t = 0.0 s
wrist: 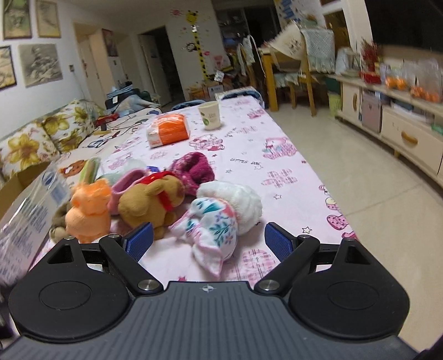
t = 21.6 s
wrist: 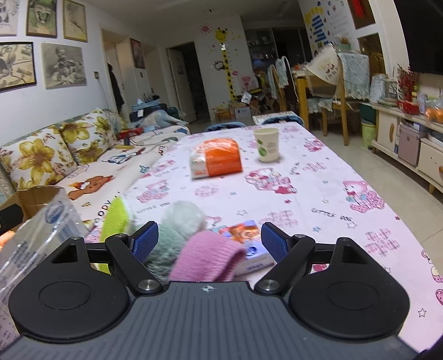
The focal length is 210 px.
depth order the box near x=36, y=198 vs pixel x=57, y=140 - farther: pixel x=57, y=140
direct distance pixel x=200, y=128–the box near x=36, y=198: 10.5 feet
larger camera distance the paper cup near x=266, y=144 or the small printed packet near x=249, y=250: the paper cup
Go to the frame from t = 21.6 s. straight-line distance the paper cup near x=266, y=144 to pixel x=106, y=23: 7.9 feet
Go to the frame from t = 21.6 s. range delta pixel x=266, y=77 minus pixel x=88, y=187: 8.3 feet
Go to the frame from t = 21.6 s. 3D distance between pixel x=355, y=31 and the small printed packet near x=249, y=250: 6.9 feet
